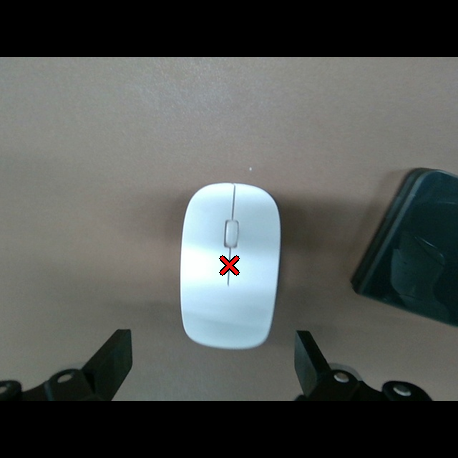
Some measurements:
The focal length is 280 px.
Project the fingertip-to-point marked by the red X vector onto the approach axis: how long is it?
Estimated 0.006 m.
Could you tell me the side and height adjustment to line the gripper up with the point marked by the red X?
Adjust 0.009 m to the right and 0.042 m up.
